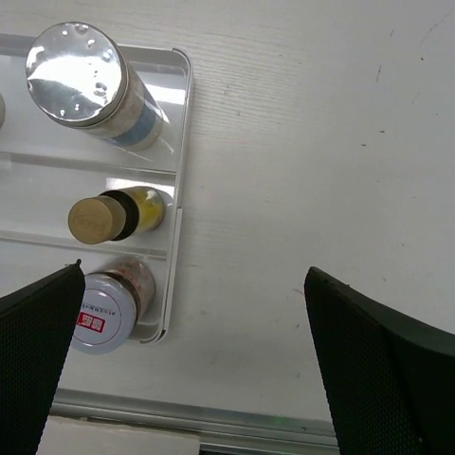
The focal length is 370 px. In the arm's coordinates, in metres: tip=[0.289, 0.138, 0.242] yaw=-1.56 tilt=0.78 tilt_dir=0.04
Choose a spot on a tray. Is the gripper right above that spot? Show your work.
Tray: pixel (180, 190)
Going straight down, the gripper lands at: (209, 225)
Error right in the image ≈ -0.027 m
Error up in the image ≈ 0.035 m
Image right, in the arm's axes = (cos(yaw), sin(yaw)) = (cos(-1.56), sin(-1.56)) = (0.011, -1.000)
Image up, in the arm's axes = (-sin(yaw), cos(yaw)) = (1.000, 0.011)
Move = error right * image right + error up * image up = -0.027 * (0.011, -1.000) + 0.035 * (1.000, 0.011) = (0.035, 0.027) m
Target = tip + move = (0.289, 0.138) + (0.035, 0.027) = (0.324, 0.165) m
Distance to move = sqrt(0.035^2 + 0.027^2) = 0.044 m
Lined up (within 0.02 m)? 0.044 >= 0.02, so no
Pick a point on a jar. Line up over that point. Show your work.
Jar: pixel (106, 318)
Going straight down, the gripper lands at: (209, 225)
Error right in the image ≈ -0.076 m
Error up in the image ≈ -0.063 m
Image right, in the arm's axes = (cos(yaw), sin(yaw)) = (cos(-1.56), sin(-1.56)) = (0.011, -1.000)
Image up, in the arm's axes = (-sin(yaw), cos(yaw)) = (1.000, 0.011)
Move = error right * image right + error up * image up = -0.076 * (0.011, -1.000) + (-0.063) * (1.000, 0.011) = (-0.064, 0.075) m
Target = tip + move = (0.289, 0.138) + (-0.064, 0.075) = (0.225, 0.213) m
Distance to move = sqrt((-0.064)^2 + 0.075^2) = 0.099 m
Lined up to begin with (within 0.02 m)? 0.099 >= 0.02, so no
